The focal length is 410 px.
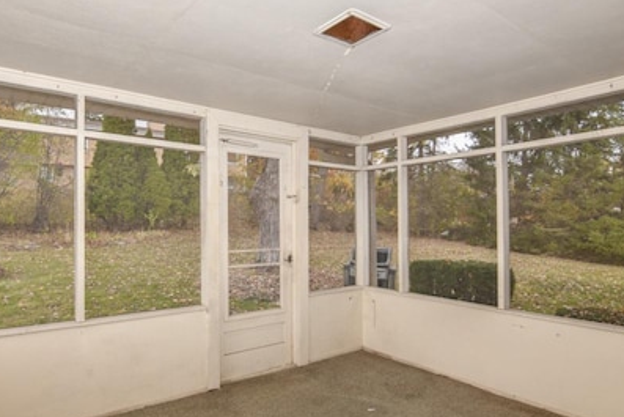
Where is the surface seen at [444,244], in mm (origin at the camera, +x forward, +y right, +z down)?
(4310, 1363, 386)

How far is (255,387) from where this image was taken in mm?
3597

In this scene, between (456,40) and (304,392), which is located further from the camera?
(304,392)

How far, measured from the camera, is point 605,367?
2.98 meters

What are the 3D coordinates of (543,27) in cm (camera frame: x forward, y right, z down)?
(227, 123, -96)

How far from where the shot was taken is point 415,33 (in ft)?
7.50

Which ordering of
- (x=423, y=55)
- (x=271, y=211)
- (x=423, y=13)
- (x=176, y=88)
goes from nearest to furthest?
(x=423, y=13) → (x=423, y=55) → (x=176, y=88) → (x=271, y=211)

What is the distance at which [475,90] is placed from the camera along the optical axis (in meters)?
3.29

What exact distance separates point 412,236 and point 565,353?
1.80m

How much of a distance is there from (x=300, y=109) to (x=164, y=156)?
1285 mm

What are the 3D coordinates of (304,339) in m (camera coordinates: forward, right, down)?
(4.23, -0.09, 1.37)

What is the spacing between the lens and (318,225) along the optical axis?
180 inches

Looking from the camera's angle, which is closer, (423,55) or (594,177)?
(423,55)

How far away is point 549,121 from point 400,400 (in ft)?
8.54

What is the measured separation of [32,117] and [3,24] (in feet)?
2.96

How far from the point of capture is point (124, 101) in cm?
322

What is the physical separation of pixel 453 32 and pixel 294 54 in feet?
2.99

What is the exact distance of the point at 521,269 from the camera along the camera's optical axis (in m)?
3.76

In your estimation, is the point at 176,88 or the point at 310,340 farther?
the point at 310,340

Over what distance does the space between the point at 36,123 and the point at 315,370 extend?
3.23 m

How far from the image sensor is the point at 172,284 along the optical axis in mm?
3511

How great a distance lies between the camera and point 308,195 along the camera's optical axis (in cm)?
442

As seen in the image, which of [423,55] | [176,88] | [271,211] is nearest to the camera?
[423,55]
